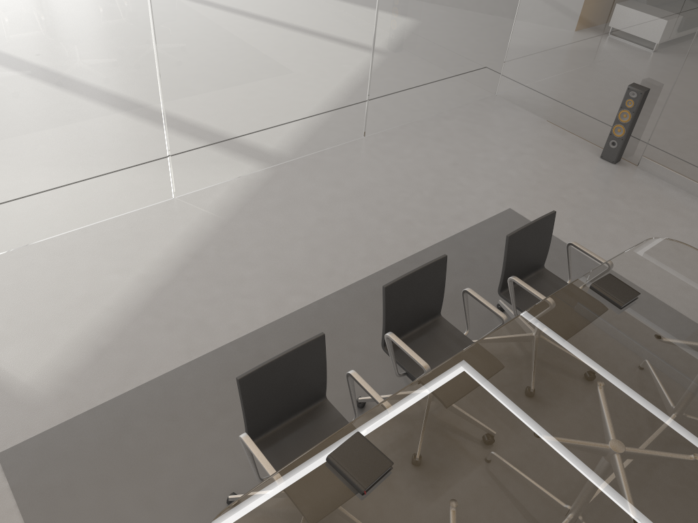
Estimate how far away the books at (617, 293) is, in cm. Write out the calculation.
Edge pixels: (598, 279), (632, 302)
Actual span ~ 20.1 cm
Span in pixels = sqrt((632 - 598)**2 + (302 - 279)**2) = 41 px
Focal length ~ 600 px
Depth = focal length * actual span / span in pixels = 600 * 20.1 / 41 = 294.1 cm
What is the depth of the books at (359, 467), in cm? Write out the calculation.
Edge pixels: (340, 444), (378, 481)
Actual span ~ 18.9 cm
Span in pixels = sqrt((378 - 340)**2 + (481 - 444)**2) = 53 px
Depth = focal length * actual span / span in pixels = 600 * 18.9 / 53 = 214.0 cm
